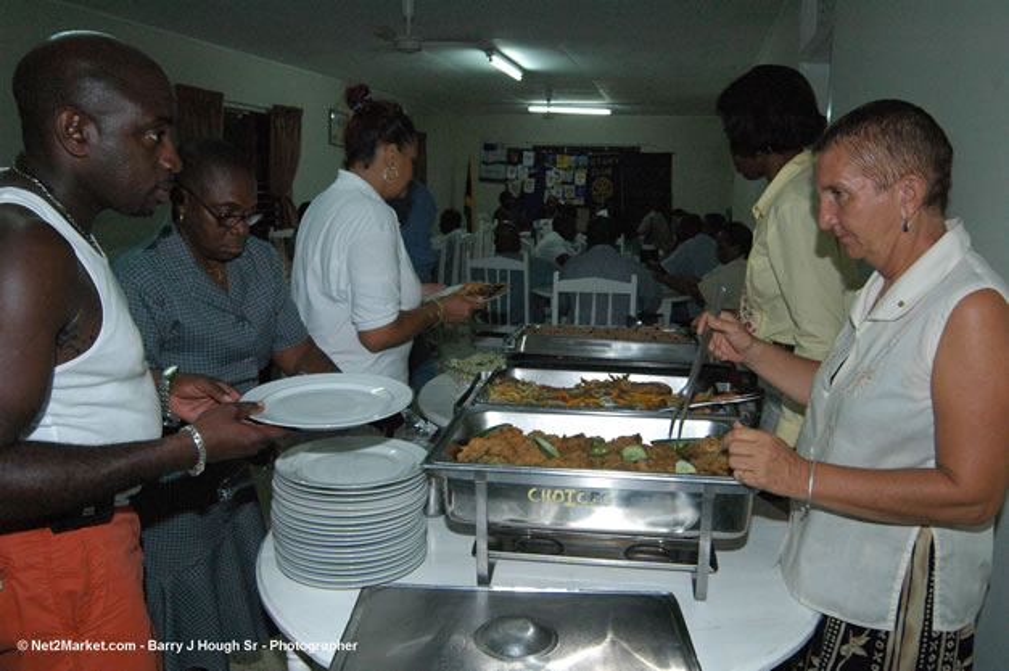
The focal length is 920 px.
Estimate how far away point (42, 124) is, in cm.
119.7
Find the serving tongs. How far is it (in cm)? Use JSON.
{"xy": [697, 366], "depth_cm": 153.7}
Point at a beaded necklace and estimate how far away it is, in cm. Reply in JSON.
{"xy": [57, 205], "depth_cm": 119.8}
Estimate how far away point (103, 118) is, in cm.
120.8
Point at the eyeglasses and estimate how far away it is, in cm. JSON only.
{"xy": [224, 218], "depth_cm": 165.7}
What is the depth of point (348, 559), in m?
1.30
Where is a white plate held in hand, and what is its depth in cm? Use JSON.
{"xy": [329, 399], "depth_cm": 149.2}
